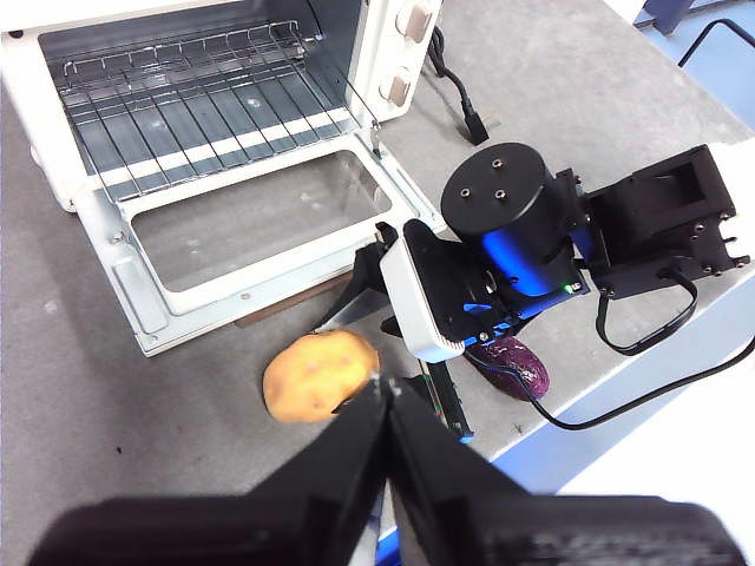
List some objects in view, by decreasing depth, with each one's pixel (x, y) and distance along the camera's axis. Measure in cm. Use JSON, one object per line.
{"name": "metal wire rack", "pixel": [152, 118], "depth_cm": 52.8}
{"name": "white toaster oven", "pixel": [221, 163], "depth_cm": 50.0}
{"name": "purple sweet potato", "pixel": [505, 351], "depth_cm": 46.2}
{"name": "orange potato", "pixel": [313, 376], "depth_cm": 40.3}

